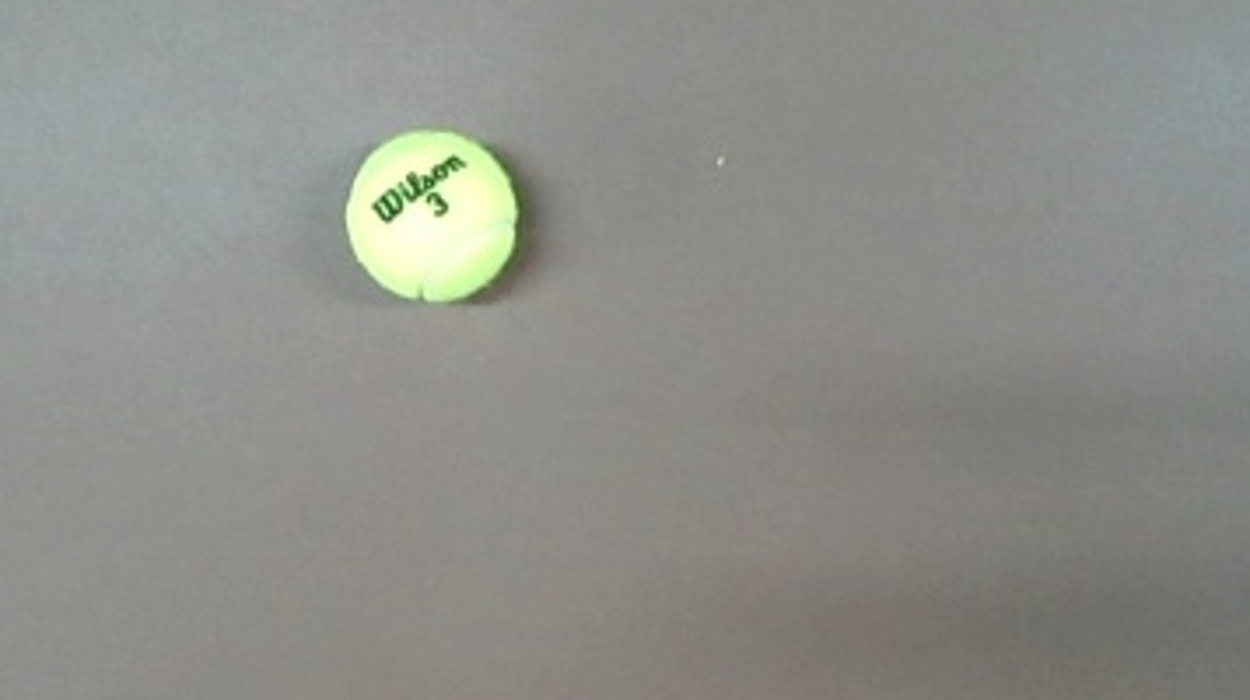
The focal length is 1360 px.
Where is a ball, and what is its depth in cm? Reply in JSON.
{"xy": [435, 201], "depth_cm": 52.8}
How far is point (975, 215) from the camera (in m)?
0.583
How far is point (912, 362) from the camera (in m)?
0.596
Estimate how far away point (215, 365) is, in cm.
60.6
